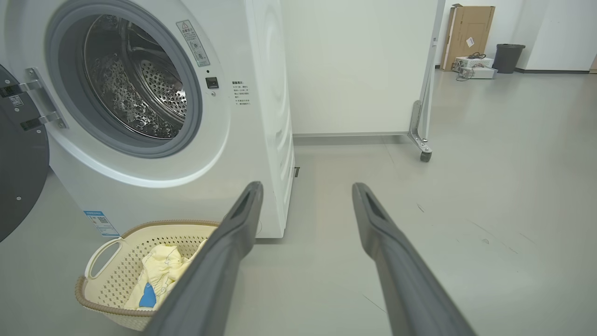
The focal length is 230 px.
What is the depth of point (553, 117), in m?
1.401
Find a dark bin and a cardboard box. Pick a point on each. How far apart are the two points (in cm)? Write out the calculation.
Dark bin: at (509, 55), depth ~ 229.2 cm
Cardboard box: at (466, 33), depth ~ 244.1 cm
Gap in the image plane ~ 47.0 cm
Depth gap = 244.1 - 229.2 = 14.9 cm
Total distance = sqrt(gap in the image plane**2 + depth gap**2) = sqrt(47.0**2 + 14.9**2) = 49.3 cm
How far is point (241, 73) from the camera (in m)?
0.428
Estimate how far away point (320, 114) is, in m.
1.112
